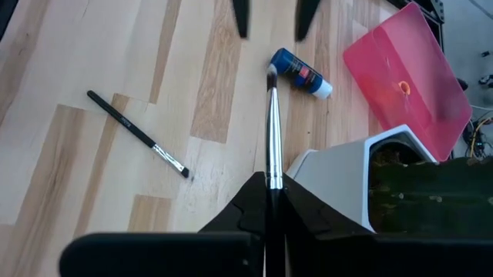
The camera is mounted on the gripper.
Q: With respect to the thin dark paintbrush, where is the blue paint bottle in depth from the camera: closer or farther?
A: Farther.
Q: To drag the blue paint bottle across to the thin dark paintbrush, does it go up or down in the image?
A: Down.
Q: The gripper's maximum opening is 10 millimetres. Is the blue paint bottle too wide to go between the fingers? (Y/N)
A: Y.
